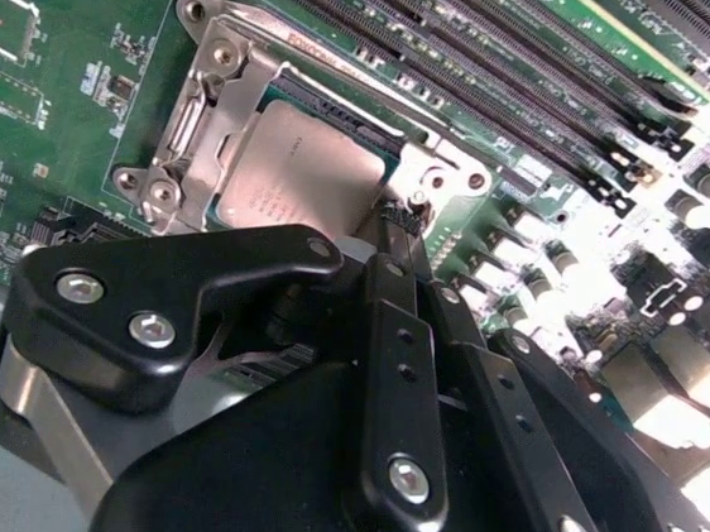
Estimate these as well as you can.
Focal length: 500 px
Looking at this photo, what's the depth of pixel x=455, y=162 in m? 0.152
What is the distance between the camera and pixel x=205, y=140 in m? 0.144
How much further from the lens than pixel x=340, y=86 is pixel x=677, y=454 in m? 0.039
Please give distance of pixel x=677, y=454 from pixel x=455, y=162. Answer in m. 0.135
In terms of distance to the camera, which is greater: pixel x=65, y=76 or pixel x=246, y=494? pixel x=65, y=76
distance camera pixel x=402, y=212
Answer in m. 0.150
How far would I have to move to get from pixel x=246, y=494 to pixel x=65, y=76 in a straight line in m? 0.136
